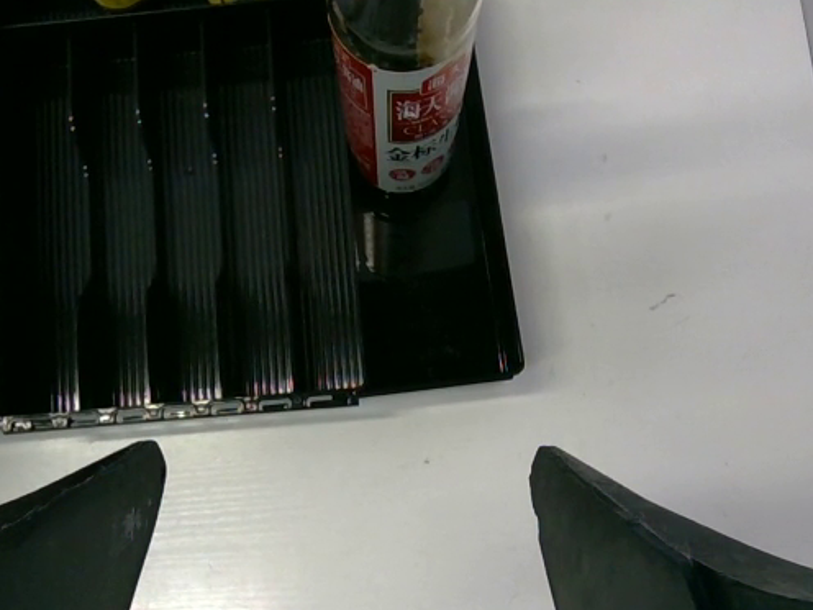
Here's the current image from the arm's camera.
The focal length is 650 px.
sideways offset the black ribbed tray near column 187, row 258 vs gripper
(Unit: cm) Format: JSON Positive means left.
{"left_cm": 11.2}

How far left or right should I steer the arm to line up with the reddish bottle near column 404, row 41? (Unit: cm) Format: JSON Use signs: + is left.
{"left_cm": -1.8}

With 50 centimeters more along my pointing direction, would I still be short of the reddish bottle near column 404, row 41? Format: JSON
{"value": false}

